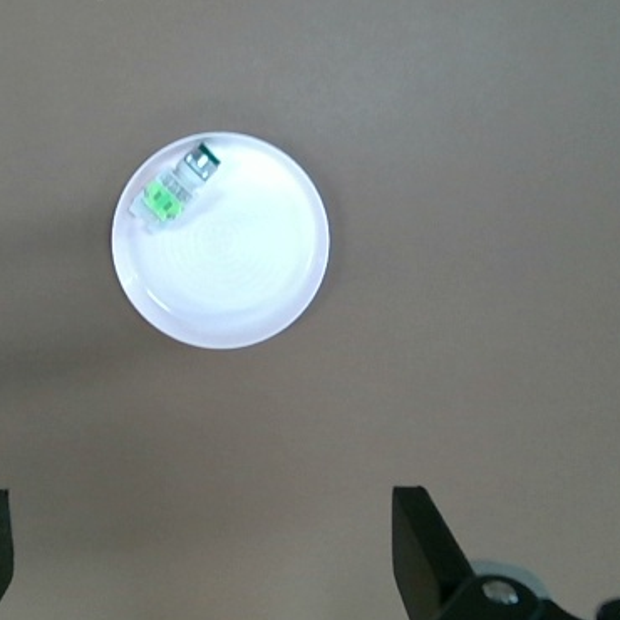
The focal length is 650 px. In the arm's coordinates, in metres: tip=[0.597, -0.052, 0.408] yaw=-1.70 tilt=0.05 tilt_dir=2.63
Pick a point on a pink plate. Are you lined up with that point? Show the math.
Pink plate: pixel (284, 289)
Spot straight below the gripper: (237, 254)
Gap right in the image ≈ 0.040 m
Gap up in the image ≈ -0.031 m
Image right, in the arm's axes = (cos(yaw), sin(yaw)) = (cos(-1.70), sin(-1.70)) = (-0.129, -0.992)
Image up, in the arm's axes = (-sin(yaw), cos(yaw)) = (0.992, -0.129)
Move = gap right * image right + gap up * image up = 0.040 * (-0.129, -0.992) + (-0.031) * (0.992, -0.129) = (-0.036, -0.036) m
Target = tip + move = (0.597, -0.052) + (-0.036, -0.036) = (0.561, -0.088) m
Distance to move = sqrt((-0.036)^2 + (-0.036)^2) = 0.051 m
Lined up (within 0.02 m)? 0.051 >= 0.02, so no
